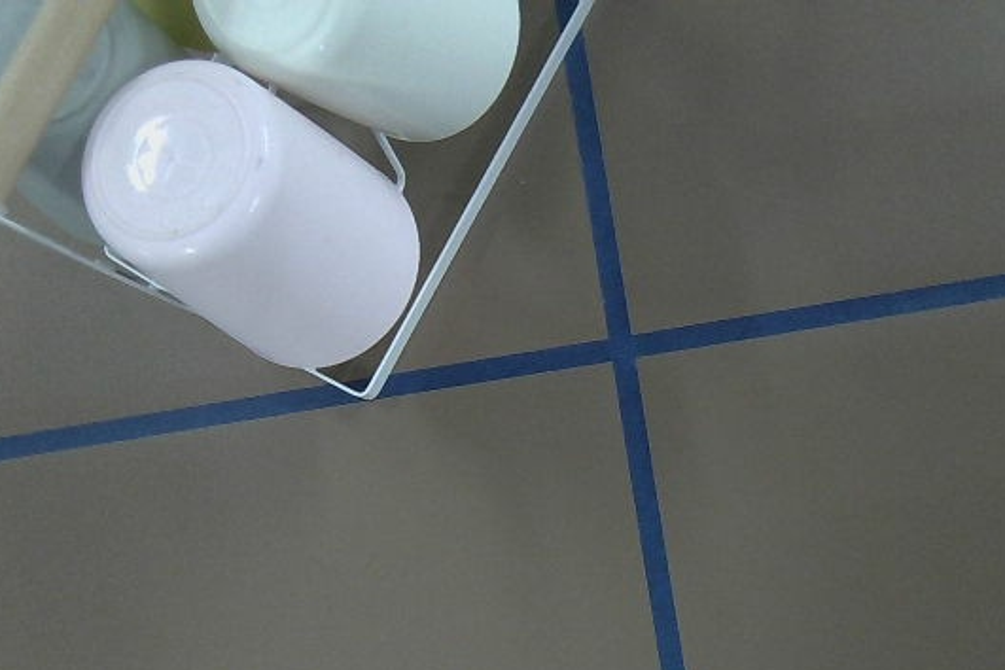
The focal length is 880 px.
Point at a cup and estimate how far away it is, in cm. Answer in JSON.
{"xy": [228, 197], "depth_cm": 22.1}
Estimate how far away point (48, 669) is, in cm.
38.8
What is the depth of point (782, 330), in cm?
37.4
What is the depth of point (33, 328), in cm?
39.5
